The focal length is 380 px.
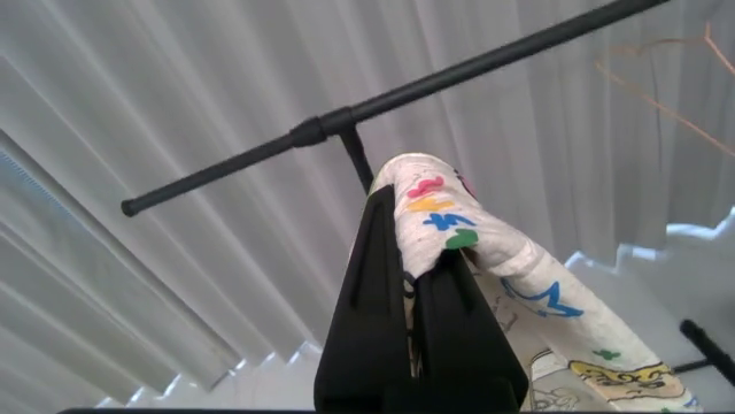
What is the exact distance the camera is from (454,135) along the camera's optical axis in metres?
1.148

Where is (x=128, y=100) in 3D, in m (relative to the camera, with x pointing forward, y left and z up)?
(1.012, 0.657, 0.299)

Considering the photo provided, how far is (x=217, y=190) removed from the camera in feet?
3.887

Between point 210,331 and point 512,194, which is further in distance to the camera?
point 210,331

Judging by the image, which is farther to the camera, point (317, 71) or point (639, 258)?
point (639, 258)

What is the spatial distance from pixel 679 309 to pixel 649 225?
0.988 feet

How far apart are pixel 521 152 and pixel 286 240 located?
0.863 m

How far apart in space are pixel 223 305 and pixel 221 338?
231 mm

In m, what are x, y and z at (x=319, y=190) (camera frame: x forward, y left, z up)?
(1.235, 0.153, 0.062)

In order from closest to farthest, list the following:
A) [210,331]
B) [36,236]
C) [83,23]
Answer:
[83,23], [36,236], [210,331]

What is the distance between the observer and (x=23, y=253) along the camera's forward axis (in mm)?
1304

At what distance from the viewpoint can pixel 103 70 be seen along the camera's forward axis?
970 millimetres

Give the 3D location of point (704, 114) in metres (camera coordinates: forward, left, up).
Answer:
(1.132, -1.039, 0.291)

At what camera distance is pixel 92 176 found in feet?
3.704

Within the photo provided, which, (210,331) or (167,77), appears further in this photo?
(210,331)

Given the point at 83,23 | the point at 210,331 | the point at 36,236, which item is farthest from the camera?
the point at 210,331

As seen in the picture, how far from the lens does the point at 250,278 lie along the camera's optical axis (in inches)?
55.58

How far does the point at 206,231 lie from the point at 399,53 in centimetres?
85.5

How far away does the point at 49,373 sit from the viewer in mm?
1637

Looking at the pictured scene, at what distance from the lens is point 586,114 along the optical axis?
44.14 inches

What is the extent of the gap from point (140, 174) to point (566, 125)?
133.0cm

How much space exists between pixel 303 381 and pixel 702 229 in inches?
65.67

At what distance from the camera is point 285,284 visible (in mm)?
1447
